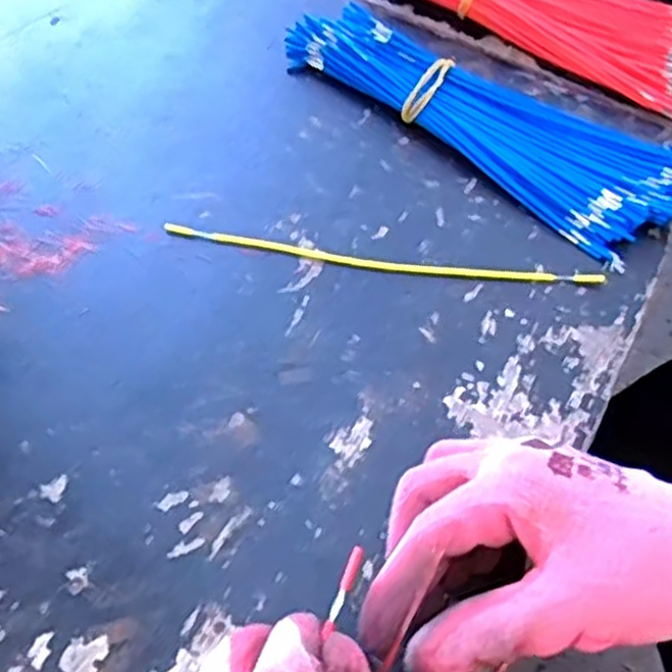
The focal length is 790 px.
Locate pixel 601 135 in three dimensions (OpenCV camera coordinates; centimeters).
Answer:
(15.4, -11.6, 44.2)

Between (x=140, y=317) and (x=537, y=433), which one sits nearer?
(x=537, y=433)

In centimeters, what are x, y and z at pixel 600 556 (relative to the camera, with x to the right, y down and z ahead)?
(8.7, 7.2, 26.2)

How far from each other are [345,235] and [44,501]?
0.624 ft

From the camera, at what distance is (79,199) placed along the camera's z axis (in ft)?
1.433

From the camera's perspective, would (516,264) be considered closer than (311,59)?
Yes

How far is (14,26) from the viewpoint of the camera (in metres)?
0.506

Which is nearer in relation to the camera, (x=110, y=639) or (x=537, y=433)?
(x=110, y=639)

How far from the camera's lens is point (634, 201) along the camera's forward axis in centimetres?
41.2

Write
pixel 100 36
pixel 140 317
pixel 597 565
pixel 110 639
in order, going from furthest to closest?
pixel 100 36
pixel 140 317
pixel 110 639
pixel 597 565

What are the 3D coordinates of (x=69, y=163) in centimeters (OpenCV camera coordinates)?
(-14.9, -9.7, 44.9)

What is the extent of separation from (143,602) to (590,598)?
175 mm

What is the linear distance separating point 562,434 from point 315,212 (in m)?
0.175

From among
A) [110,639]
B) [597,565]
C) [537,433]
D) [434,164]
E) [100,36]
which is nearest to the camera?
[597,565]

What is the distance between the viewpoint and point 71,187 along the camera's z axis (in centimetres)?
44.2

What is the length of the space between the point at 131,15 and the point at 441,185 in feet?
0.774

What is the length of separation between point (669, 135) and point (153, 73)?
31.6 cm

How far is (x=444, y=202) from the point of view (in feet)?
1.420

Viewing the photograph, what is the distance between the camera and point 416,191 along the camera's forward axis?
0.436 m

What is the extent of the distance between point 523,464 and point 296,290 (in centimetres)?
16.7

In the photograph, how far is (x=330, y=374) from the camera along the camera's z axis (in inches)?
15.05

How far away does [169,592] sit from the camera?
0.334m

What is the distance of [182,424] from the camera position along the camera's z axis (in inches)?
14.67
